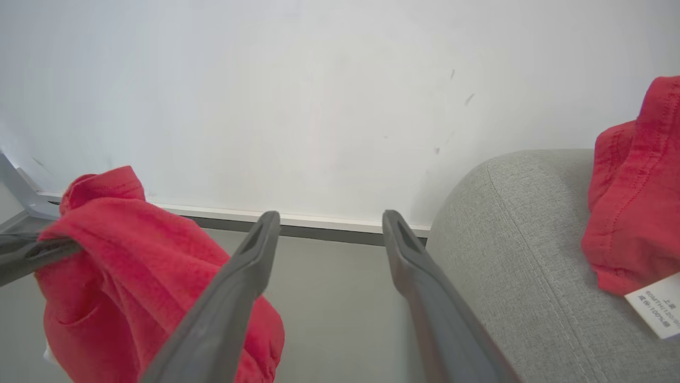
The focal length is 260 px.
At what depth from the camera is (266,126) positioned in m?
0.49

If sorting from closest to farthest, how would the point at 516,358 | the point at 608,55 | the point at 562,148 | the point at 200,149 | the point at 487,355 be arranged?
the point at 487,355 → the point at 516,358 → the point at 608,55 → the point at 562,148 → the point at 200,149

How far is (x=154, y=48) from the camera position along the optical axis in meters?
0.43

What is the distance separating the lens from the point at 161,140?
0.54 metres

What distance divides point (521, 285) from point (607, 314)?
2.04 inches

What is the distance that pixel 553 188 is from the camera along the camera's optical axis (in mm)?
228

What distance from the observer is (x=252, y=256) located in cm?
8.7

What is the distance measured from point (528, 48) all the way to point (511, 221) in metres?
0.29

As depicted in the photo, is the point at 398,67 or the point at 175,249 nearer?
the point at 175,249

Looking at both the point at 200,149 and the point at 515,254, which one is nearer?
the point at 515,254

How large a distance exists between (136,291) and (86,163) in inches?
28.19

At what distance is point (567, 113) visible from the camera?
38.6cm

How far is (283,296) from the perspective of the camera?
537mm

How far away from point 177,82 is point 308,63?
257mm

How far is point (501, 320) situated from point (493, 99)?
350 millimetres

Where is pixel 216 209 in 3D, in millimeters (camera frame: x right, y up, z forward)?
(-315, 9, 643)

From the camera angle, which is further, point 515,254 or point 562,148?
point 562,148

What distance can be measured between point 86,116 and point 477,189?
30.91 inches

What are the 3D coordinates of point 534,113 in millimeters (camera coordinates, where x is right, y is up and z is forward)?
(310, 159, 395)

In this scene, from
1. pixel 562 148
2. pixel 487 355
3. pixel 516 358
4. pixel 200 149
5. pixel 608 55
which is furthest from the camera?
pixel 200 149

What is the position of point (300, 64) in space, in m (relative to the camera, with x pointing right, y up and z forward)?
(-0.066, 0.242, 0.410)

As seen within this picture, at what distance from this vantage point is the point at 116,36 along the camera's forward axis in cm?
42.3

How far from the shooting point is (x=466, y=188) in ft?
1.02
